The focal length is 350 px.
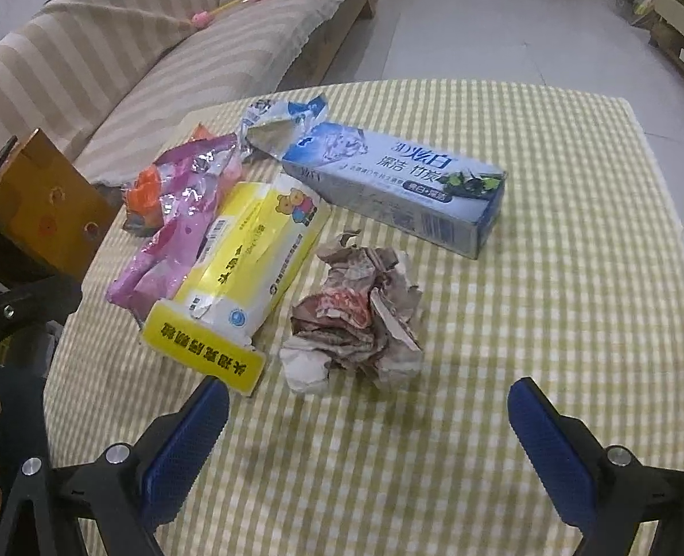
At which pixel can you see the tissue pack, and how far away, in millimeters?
[241, 270], 203 millimeters

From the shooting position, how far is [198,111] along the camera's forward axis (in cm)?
42.2

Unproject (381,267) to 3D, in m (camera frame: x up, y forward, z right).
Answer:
(0.005, 0.165, 0.018)

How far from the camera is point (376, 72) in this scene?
3.863 feet

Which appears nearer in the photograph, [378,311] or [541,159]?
[378,311]

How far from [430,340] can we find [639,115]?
126.1cm

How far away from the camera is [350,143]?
0.752 feet

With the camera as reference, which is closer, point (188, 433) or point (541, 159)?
point (188, 433)

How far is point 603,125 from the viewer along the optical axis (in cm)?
23.0

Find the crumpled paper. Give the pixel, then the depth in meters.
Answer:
[353,321], 0.155 meters

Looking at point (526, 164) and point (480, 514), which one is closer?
point (480, 514)

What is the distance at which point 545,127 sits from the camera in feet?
0.80

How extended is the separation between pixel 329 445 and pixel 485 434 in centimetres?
8.2

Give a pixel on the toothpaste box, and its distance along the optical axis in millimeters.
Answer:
(396,186), 198 millimeters

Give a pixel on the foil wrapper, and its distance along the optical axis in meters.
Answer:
[175,230], 0.227 meters

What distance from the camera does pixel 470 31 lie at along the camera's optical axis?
123.7 cm

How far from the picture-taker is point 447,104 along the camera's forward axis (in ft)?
0.94

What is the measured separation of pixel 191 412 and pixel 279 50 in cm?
81.1

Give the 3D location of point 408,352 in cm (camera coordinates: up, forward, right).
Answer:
(-3.4, 15.6, 3.0)

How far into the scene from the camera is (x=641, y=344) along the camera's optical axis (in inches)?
5.74

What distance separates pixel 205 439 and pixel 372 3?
215.5 centimetres
